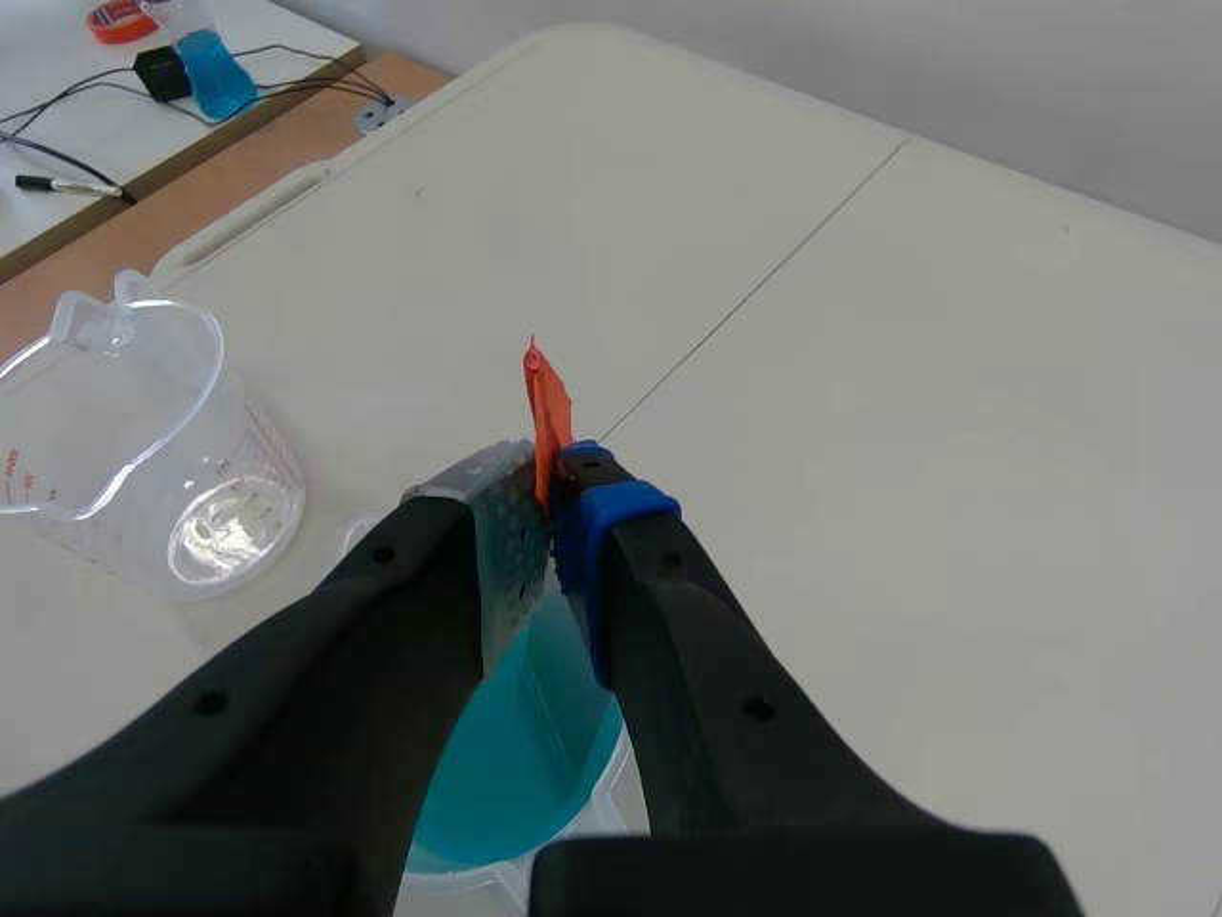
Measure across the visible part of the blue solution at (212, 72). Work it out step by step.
Actual size ≈ 5.3 cm
Opposite edges: (194, 85), (232, 60)
Apparent size = √((232 - 194)² + (85 - 60)²) = 45 px
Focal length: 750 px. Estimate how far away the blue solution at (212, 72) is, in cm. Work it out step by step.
Distance = focal length · actual size / apparent size = 750 · 5.3 / 45 = 88.3 cm
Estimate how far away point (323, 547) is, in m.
0.311
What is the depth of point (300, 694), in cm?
6.7
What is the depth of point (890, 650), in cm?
27.0
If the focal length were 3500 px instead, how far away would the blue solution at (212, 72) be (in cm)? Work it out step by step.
Distance = focal length · actual size / apparent size = 3500 · 5.3 / 45 = 412.2 cm
